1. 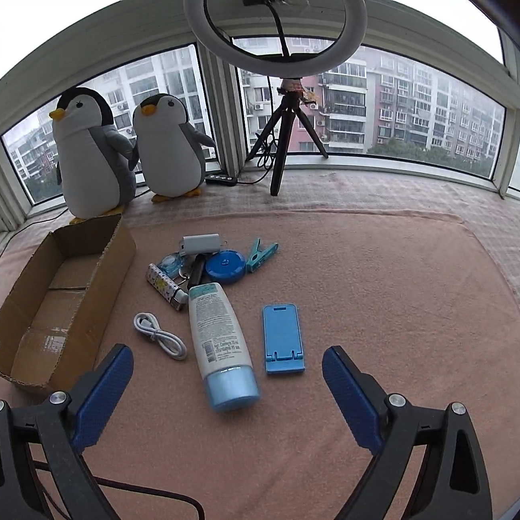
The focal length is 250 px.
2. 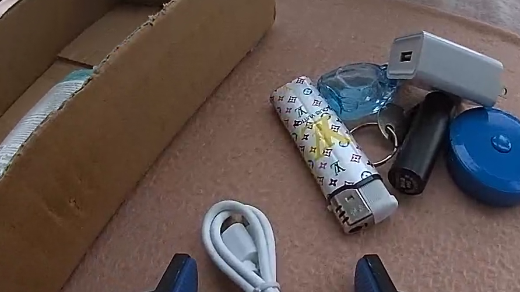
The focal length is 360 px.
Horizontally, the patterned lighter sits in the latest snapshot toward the right.
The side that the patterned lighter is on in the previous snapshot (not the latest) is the left.
